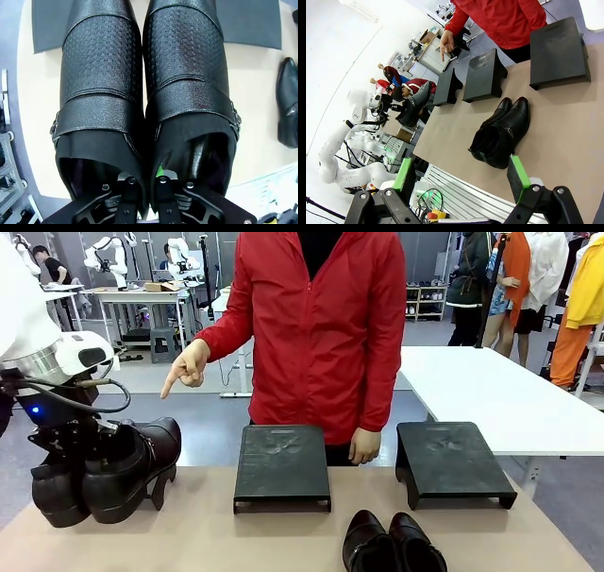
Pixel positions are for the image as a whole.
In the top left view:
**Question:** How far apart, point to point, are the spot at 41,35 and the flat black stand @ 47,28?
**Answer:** About 0.8 in apart.

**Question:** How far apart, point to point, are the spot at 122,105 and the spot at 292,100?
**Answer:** About 19.3 in apart.

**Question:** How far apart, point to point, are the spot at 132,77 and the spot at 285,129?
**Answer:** About 19.1 in apart.

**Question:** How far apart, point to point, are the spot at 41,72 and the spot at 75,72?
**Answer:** About 12.6 in apart.

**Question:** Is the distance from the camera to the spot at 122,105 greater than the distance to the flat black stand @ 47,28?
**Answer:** No.

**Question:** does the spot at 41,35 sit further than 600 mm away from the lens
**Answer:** No.

